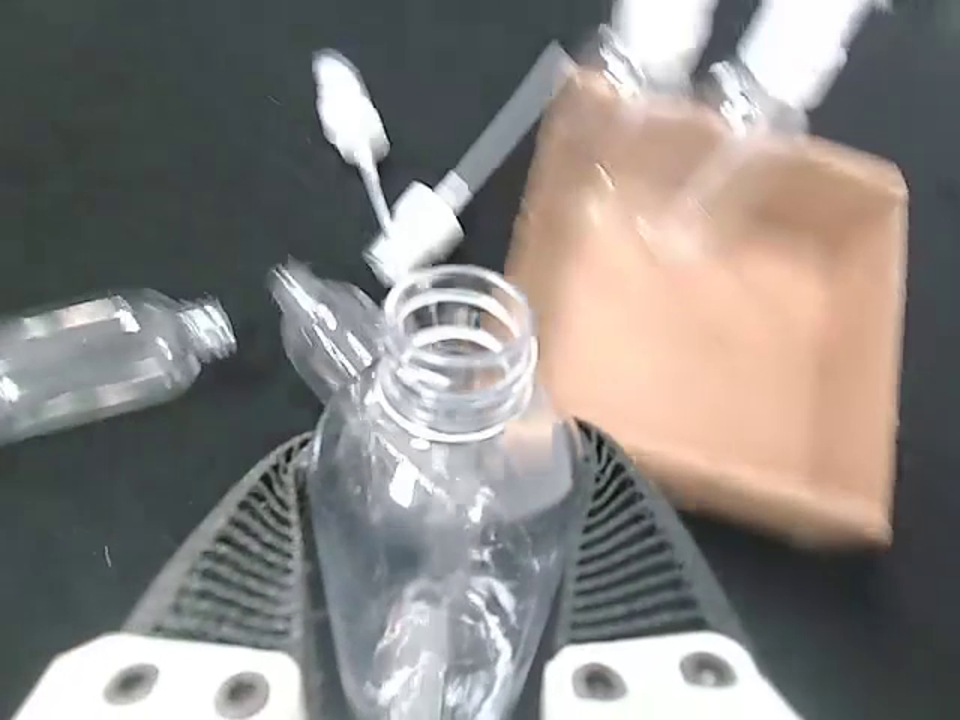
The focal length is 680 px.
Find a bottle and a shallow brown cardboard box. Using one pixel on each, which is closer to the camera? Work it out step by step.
Bottle: pixel (87, 360), depth ≈ 27.9 cm
Shallow brown cardboard box: pixel (725, 336), depth ≈ 32.1 cm
Compare the depths: 27.9 < 32.1
Answer: bottle
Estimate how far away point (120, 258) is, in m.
0.306
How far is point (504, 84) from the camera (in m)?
0.352
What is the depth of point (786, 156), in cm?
30.2
